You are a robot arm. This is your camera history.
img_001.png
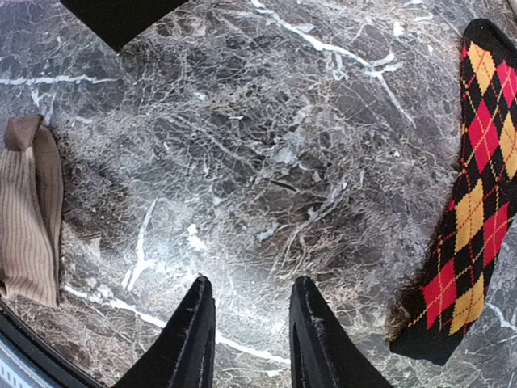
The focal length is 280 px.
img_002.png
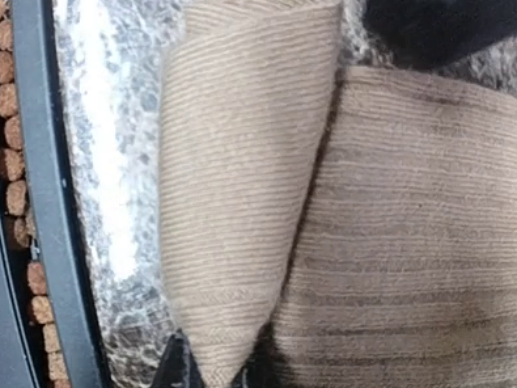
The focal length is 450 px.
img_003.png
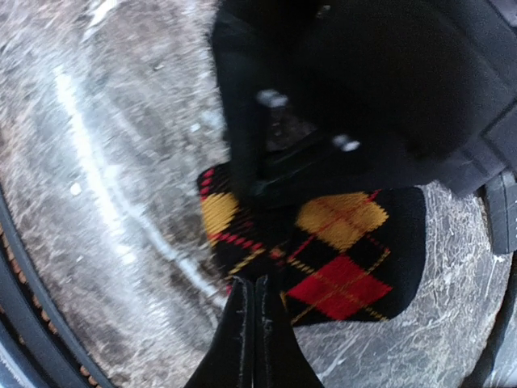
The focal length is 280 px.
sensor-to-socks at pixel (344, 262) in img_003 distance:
13.1 centimeters
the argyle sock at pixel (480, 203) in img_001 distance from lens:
16.1 centimeters
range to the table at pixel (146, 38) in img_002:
9.0 centimeters
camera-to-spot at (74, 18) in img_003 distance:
10.1 centimeters
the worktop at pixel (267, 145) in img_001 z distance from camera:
17.4 centimeters
